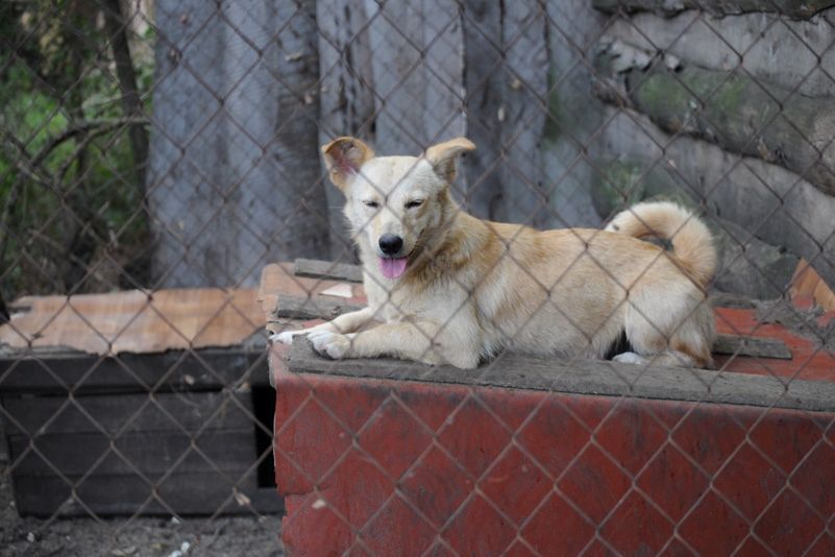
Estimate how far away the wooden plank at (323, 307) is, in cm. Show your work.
Opposite edges: (275, 306), (362, 307)
Real size ~ 35.1 cm
Size in pixels = sqrt((362 - 275)**2 + (307 - 306)**2) = 87 px
Focal length ~ 960 px
Depth = focal length * real size / size in pixels = 960 * 35.1 / 87 = 387.3 cm
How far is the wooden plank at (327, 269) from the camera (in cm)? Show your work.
Opposite edges: (292, 266), (361, 274)
Real size ~ 33.3 cm
Size in pixels = sqrt((361 - 292)**2 + (274 - 266)**2) = 69 px
Depth = focal length * real size / size in pixels = 960 * 33.3 / 69 = 463.3 cm
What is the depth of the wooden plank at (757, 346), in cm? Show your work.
Opposite edges: (713, 344), (791, 351)
Real size ~ 29.1 cm
Size in pixels = sqrt((791 - 713)**2 + (351 - 344)**2) = 78 px
Depth = focal length * real size / size in pixels = 960 * 29.1 / 78 = 358.2 cm
